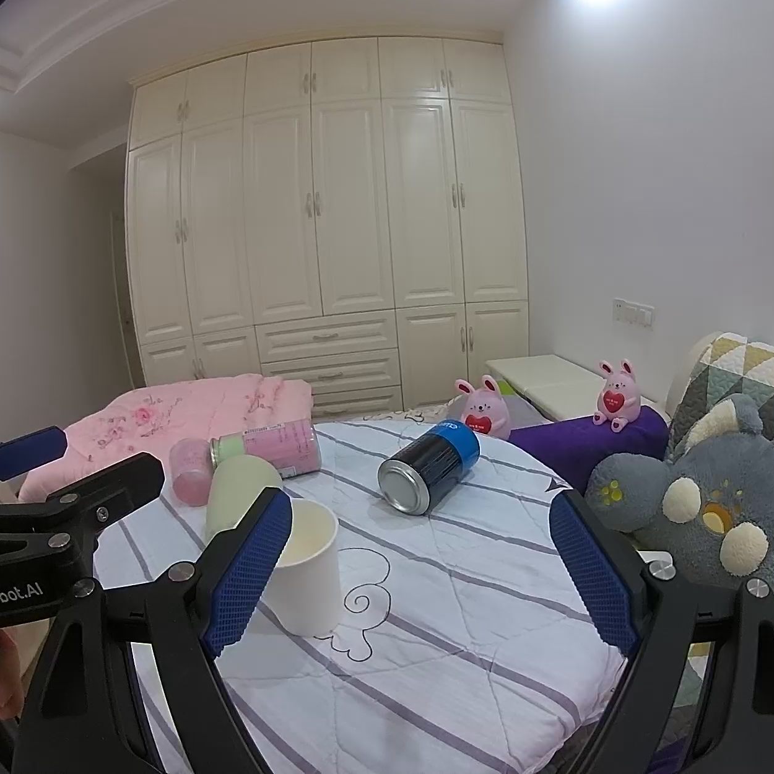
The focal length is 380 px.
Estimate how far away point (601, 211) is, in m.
1.311
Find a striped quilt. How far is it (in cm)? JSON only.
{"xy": [464, 657], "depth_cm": 20.8}
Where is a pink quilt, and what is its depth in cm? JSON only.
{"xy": [145, 420], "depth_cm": 107.6}
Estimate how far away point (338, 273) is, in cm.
195.7
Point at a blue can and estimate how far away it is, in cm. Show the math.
Position in the image: (423, 470)
Edge pixels: (413, 441), (448, 492)
Apparent span = √((448 - 413)² + (492 - 441)²) = 62 px
Actual span ≈ 6.3 cm
Distance from the camera = focal length × actual span / apparent span = 380 × 6.3 / 62 = 38.6 cm
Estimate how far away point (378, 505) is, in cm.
39.4
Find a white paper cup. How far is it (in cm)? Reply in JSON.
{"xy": [303, 593], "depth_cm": 20.9}
